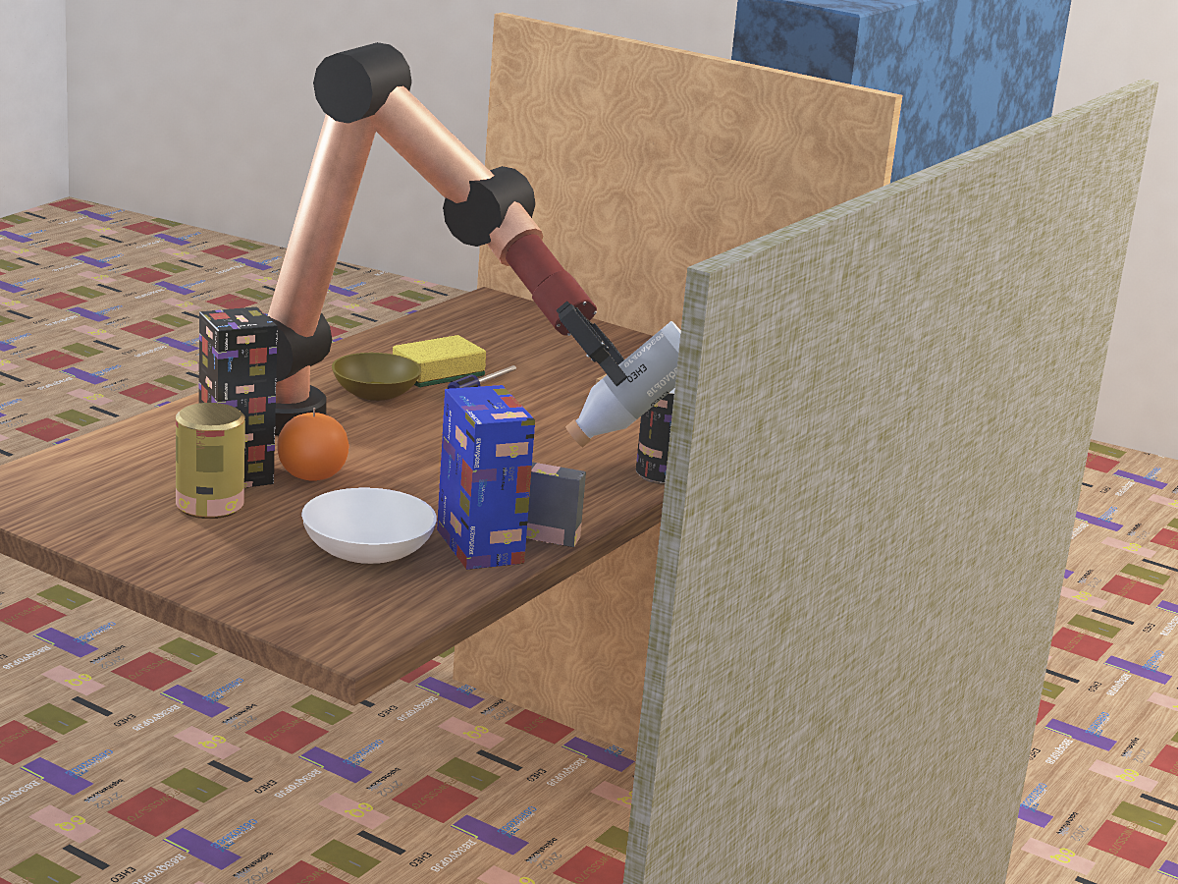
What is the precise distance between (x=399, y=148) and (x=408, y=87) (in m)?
0.070

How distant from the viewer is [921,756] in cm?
230.8

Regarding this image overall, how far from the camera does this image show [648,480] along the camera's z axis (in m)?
2.358

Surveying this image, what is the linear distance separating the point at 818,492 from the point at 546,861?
3.768 ft

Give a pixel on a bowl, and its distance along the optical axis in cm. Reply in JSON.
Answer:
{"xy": [376, 374], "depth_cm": 258.3}

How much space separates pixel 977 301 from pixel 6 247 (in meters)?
3.644

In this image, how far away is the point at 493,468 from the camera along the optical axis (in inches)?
81.44

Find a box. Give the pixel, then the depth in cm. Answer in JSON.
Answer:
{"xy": [485, 475], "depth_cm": 206.9}

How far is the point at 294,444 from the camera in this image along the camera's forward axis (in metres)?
2.243

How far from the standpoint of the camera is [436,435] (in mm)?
2438

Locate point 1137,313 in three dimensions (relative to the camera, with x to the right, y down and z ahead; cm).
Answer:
(120.1, -28.1, 435.5)

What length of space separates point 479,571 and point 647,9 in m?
2.794

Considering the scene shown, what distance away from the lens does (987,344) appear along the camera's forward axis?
6.903 feet

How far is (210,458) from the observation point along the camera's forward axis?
2.137 meters

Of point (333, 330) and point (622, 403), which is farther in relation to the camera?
point (333, 330)

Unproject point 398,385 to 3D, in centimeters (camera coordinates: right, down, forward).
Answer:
(-24.0, -7.1, 249.8)

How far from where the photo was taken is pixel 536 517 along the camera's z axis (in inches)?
85.58

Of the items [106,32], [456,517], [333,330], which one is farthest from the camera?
[106,32]

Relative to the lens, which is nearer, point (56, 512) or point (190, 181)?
point (56, 512)
